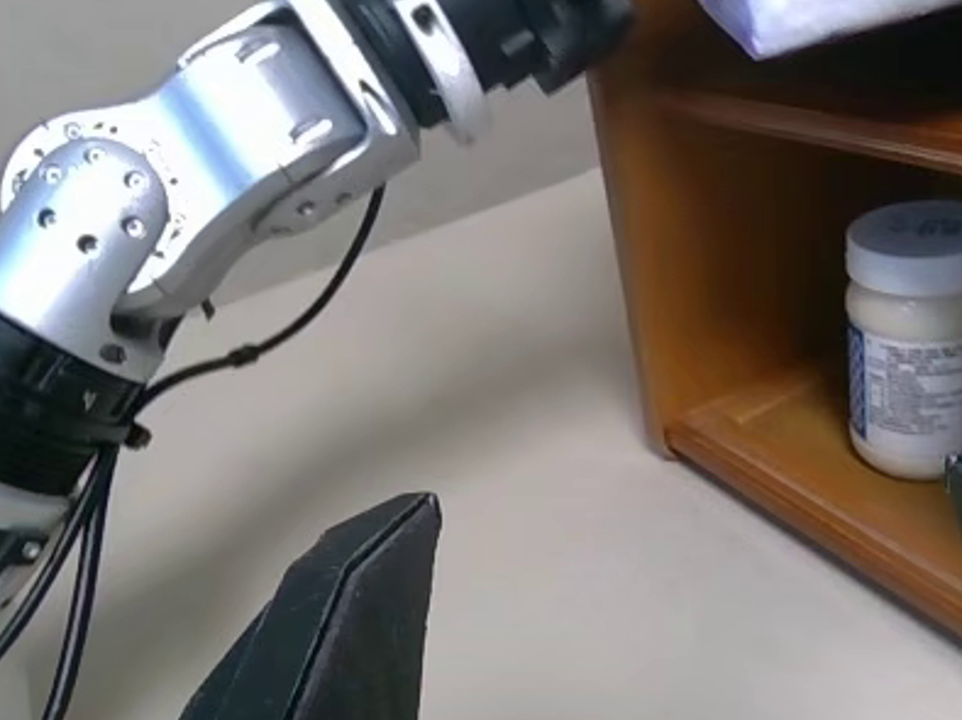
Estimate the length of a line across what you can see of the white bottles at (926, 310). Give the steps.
Actual size ≈ 10.2 cm
Endpoints: (926, 201), (926, 479)
Size in the image = 479 − 201 = 278 px
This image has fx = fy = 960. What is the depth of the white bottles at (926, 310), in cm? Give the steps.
Distance from the camera = focal length × actual size ÷ size in the image = 960 × 10.2 ÷ 278 = 35.2 cm
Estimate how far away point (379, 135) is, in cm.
25.3
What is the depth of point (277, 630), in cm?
7.9
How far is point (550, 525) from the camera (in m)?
0.391
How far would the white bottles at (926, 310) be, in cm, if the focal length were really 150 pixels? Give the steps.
Distance from the camera = focal length × actual size ÷ size in the image = 150 × 10.2 ÷ 278 = 5.5 cm
